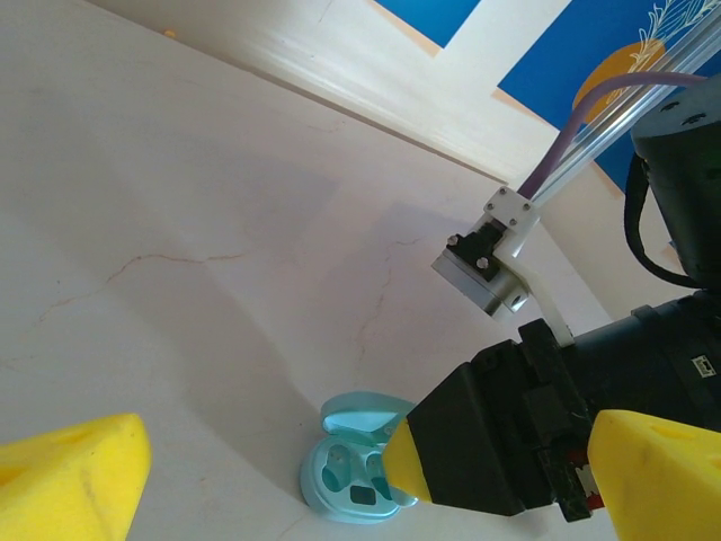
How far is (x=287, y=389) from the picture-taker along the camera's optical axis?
259 millimetres

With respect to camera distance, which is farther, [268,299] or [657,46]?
[657,46]

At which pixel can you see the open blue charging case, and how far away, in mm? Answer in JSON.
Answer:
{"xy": [328, 508], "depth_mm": 209}

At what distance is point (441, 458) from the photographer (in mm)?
182

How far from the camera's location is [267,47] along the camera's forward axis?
0.51 m

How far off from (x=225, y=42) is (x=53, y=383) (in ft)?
1.41

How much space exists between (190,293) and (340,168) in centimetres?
26.2

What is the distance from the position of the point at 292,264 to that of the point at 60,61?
0.23 m

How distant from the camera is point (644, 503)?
77 mm

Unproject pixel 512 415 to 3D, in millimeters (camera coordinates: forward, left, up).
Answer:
(175, -60, -58)

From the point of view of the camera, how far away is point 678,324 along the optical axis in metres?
0.16

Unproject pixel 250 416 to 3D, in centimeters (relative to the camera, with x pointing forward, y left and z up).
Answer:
(23.4, 5.8, -7.8)

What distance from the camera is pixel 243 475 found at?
0.21m

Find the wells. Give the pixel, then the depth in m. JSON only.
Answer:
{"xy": [340, 469], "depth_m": 0.226}

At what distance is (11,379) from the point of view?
18.1cm

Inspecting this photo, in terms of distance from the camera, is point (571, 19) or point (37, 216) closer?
point (37, 216)

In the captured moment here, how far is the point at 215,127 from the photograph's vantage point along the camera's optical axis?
387 millimetres

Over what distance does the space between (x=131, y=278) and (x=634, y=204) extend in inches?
9.70

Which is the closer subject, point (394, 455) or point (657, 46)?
point (394, 455)
